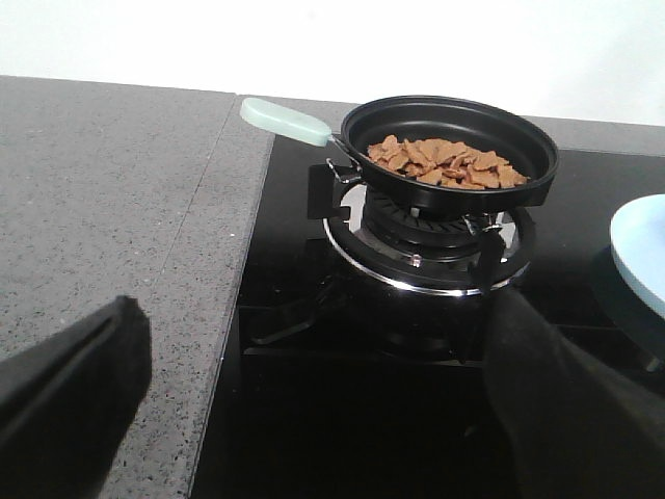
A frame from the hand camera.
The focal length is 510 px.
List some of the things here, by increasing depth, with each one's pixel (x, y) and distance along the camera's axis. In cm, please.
1. black gas stove: [351, 367], 31.8 cm
2. brown food piece: [433, 177], 37.2 cm
3. brown food piece: [489, 179], 37.3 cm
4. brown food piece: [508, 177], 37.4 cm
5. brown food piece: [451, 173], 37.5 cm
6. brown food piece: [413, 169], 37.9 cm
7. brown food piece: [484, 161], 38.0 cm
8. brown food piece: [399, 160], 38.2 cm
9. brown food piece: [416, 155], 38.2 cm
10. brown food piece: [446, 153], 38.3 cm
11. brown food piece: [390, 142], 39.5 cm
12. brown food piece: [430, 148], 39.6 cm
13. brown food piece: [375, 152], 39.9 cm
14. black frying pan: [532, 153], 41.2 cm
15. white plate: [637, 230], 44.1 cm

